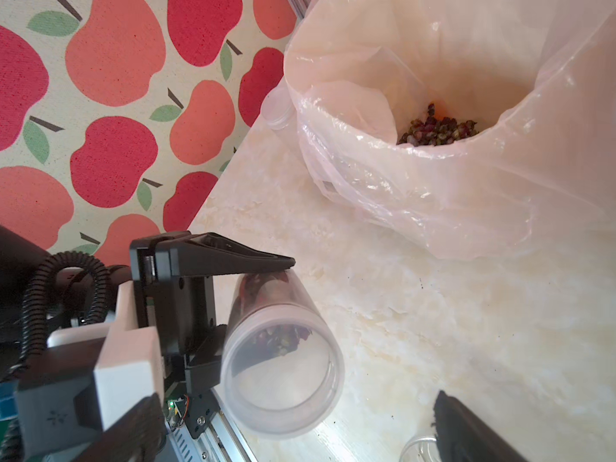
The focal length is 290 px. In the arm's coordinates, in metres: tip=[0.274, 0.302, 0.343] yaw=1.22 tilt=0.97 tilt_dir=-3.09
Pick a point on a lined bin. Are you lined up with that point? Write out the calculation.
Lined bin: at (440, 210)
Spot straight below the gripper: (343, 407)
Error right in the picture ≈ 0.051 m
Error up in the picture ≈ 0.107 m
Picture right, in the arm's axes = (cos(yaw), sin(yaw)) = (cos(1.22), sin(1.22)) = (0.344, 0.939)
Picture up, in the arm's axes = (-sin(yaw), cos(yaw)) = (-0.939, 0.344)
Move = error right × picture right + error up × picture up = 0.051 × (0.344, 0.939) + 0.107 × (-0.939, 0.344) = (-0.083, 0.085) m
New position = tip + move = (0.274, 0.302) + (-0.083, 0.085) = (0.191, 0.387) m
Length of the move = √((-0.083)² + 0.085²) = 0.119 m
Lined up (within 0.02 m)? 0.119 ≥ 0.02, so no
